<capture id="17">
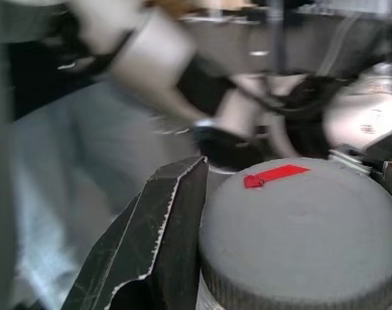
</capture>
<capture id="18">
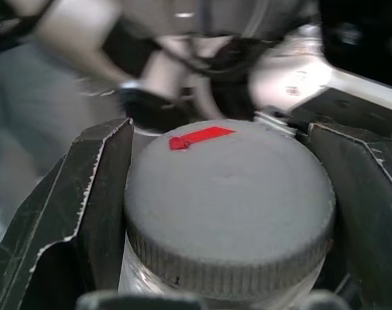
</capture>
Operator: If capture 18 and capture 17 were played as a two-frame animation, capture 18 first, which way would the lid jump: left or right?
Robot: right
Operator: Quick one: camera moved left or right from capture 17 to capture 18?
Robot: right
